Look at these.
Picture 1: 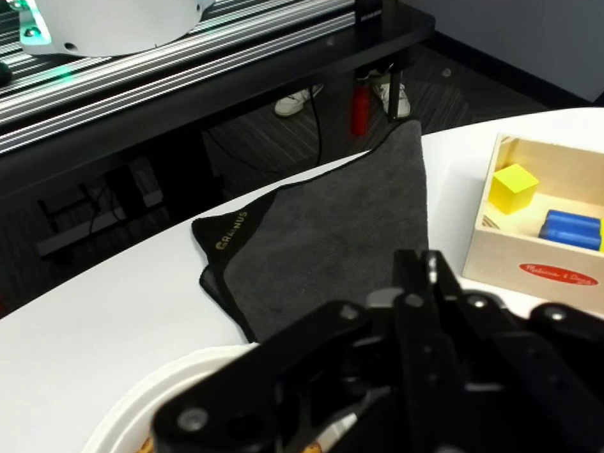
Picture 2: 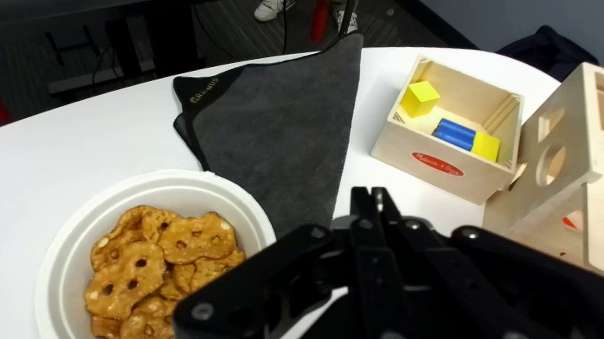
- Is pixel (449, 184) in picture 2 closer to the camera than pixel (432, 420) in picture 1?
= No.
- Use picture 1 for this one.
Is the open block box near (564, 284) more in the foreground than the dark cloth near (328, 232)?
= Yes.
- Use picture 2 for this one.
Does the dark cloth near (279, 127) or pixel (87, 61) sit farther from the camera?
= pixel (87, 61)
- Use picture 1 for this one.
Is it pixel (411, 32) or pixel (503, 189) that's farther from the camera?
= pixel (411, 32)
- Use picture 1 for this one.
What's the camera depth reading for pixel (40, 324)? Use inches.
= 15.4
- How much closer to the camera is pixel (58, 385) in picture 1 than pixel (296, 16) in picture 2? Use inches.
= 58.0
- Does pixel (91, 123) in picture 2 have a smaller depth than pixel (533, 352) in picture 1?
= No.
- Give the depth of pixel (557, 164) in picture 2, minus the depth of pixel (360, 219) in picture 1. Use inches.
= -4.1
